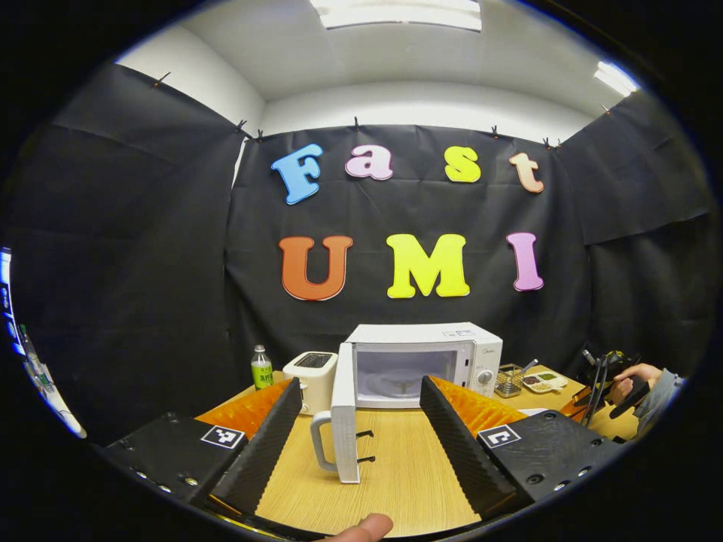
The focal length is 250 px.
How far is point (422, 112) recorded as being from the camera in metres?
1.085

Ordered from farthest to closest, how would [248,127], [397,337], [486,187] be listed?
[248,127], [486,187], [397,337]

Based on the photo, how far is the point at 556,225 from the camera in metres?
0.825

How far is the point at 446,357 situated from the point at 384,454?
0.361 m

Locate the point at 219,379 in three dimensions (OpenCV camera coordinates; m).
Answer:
(-0.585, 0.498, 0.768)

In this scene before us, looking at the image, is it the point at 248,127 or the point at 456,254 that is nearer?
the point at 456,254

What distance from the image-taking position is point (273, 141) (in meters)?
1.046

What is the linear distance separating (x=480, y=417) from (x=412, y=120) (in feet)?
4.742

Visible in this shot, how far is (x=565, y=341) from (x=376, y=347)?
897 millimetres

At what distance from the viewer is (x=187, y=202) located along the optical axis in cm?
72.0

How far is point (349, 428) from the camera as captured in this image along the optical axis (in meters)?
0.221

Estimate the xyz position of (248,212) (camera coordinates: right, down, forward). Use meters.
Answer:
(-0.497, -0.293, 0.953)

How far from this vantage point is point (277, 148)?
40.95 inches

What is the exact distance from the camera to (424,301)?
91.8cm

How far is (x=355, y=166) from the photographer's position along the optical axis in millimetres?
1012

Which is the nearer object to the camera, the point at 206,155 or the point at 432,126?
the point at 206,155

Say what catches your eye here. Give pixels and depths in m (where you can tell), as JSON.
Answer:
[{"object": "wire basket", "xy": [509, 380]}, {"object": "wooden table", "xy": [407, 482]}, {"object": "white microwave", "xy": [426, 361], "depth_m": 0.646}, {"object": "green bottle", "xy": [261, 366], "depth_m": 0.557}, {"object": "white toaster", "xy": [313, 376], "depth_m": 0.510}]

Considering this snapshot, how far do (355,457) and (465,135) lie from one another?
1430mm
